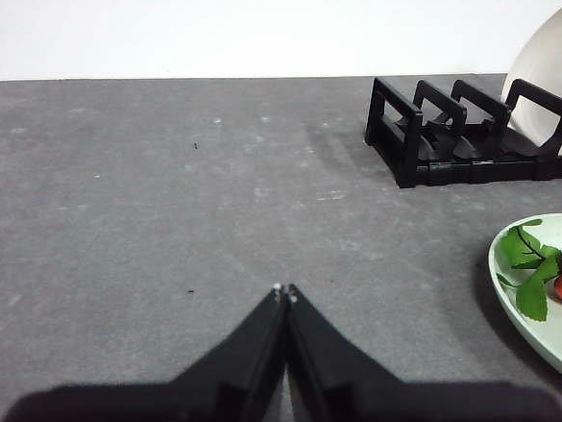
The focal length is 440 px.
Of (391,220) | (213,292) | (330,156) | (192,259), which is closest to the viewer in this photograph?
(213,292)

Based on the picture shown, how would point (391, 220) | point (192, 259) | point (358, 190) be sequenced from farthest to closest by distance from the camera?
1. point (358, 190)
2. point (391, 220)
3. point (192, 259)

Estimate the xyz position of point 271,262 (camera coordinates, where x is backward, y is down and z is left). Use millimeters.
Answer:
(-333, 40, 7)

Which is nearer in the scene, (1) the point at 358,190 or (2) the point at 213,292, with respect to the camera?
(2) the point at 213,292

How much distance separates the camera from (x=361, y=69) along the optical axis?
0.783 metres

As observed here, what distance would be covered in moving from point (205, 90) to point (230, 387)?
0.659m

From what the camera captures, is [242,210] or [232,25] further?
[232,25]

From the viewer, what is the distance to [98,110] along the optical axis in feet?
1.948

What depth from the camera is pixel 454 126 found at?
43.4cm

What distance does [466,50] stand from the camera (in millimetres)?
798

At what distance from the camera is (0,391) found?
0.777 ft

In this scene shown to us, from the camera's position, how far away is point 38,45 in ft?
2.219

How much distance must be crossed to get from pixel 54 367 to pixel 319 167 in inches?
12.16

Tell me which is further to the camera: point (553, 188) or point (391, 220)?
point (553, 188)

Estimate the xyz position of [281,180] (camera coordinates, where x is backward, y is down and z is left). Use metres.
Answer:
(-0.443, -0.031, 0.000)

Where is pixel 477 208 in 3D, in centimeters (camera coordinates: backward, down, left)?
(-41.1, -0.3, -18.5)

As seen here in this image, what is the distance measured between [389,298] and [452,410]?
26.1 cm

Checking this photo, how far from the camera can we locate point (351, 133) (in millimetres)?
554

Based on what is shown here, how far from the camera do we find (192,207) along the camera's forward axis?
15.55 inches

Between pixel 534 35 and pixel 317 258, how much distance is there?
0.420 metres

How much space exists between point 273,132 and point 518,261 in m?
0.329

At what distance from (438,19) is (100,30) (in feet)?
1.836

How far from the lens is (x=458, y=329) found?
28.4cm
